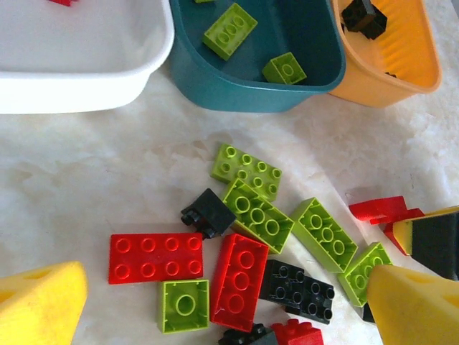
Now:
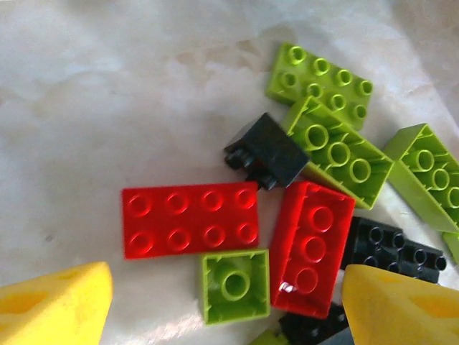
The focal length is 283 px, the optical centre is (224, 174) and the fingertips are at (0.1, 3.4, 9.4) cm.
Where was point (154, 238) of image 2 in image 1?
[131, 268]
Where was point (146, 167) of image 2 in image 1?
[127, 222]
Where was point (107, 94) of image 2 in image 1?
[104, 172]
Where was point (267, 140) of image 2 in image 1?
[209, 205]
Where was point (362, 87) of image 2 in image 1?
[274, 173]
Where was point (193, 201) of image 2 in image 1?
[159, 244]
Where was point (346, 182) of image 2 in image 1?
[262, 235]
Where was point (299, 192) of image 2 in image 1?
[230, 241]
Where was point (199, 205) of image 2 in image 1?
[162, 247]
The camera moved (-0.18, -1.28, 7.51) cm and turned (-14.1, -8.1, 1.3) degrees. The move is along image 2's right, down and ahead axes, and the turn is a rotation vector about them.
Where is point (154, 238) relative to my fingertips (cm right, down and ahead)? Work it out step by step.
Match in image 1: (131, 268)
Lens distortion: small
With the camera's turn undone = (131, 268) rotated by (14.1, 8.1, -1.3) degrees = (178, 195)
Disparity in y = 195 - 238 = -43 px
Pixels from centre = 195 - 174 = 21 px
Depth = (focal length * move down - pixels from centre * move ahead) / disparity = (283 * (-1.28) - 21 * 7.51) / (-43) = (-362.24 - 157.71) / (-43) = -519.95 / (-43) = 12.1 cm
Right of the camera = (x - centre x) * depth / focal length = (154 - 224) * 12.1 / 283 = -3.0 cm
Down from the camera = (y - centre y) * depth / focal length = (238 - 174) * 12.1 / 283 = 2.7 cm
From the fingertips = (right, down, depth) - fingertips = (-3.0, 2.7, 12.1) - (0.1, 3.4, 9.4) = (-3.1, -0.7, 2.7) cm
Between the fingers? no
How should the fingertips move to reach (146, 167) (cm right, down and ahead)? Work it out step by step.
Match in image 1: (127, 222)
Lens distortion: small
With the camera's turn undone = (127, 222) rotated by (14.1, 8.1, -1.3) degrees = (171, 153)
Disparity in x = 171 - 146 = 25 px
Pixels from centre = 171 - 224 = -53 px
Depth = (focal length * move right - pixels from centre * move ahead) / disparity = (283 * (-0.18) - (-53) * 7.51) / 25 = (-50.94 - (-398.03)) / 25 = 347.09 / 25 = 13.9 cm
Right of the camera = (x - centre x) * depth / focal length = (146 - 224) * 13.9 / 283 = -3.8 cm
Down from the camera = (y - centre y) * depth / focal length = (167 - 174) * 13.9 / 283 = -0.3 cm
From the fingertips = (right, down, depth) - fingertips = (-3.8, -0.3, 13.9) - (0.1, 3.4, 9.4) = (-3.9, -3.7, 4.5) cm
Between the fingers? no
